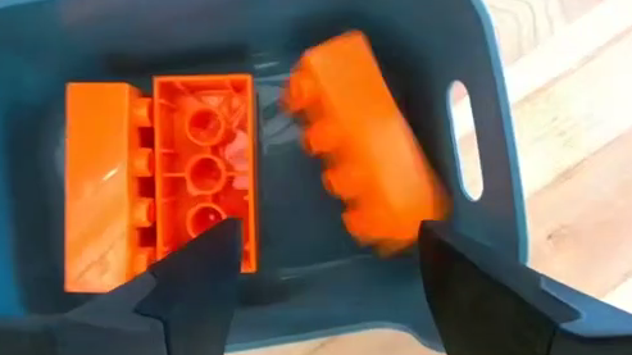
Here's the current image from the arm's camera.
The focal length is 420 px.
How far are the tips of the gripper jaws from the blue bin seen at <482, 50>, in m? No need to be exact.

About 0.07 m.

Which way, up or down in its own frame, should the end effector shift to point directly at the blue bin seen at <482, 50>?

Up.

